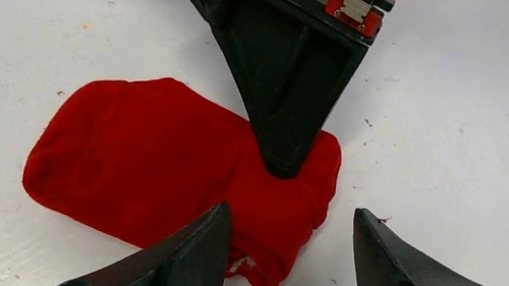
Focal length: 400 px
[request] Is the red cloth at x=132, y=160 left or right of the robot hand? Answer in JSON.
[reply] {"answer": "left"}
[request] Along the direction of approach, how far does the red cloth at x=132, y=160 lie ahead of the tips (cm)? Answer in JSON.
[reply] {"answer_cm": 3.7}
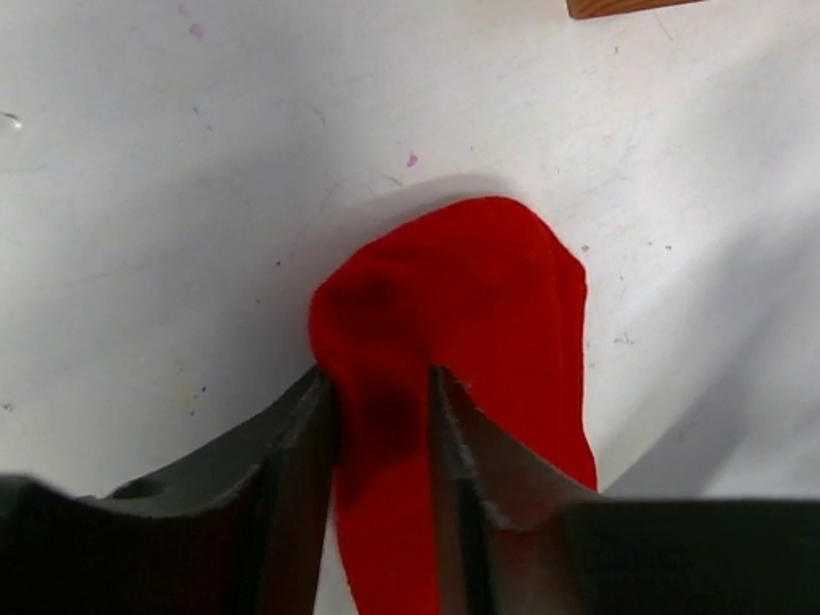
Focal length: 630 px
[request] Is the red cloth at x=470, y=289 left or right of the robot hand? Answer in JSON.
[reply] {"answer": "right"}
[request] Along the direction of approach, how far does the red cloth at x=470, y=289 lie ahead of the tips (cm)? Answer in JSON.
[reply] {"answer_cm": 2.2}
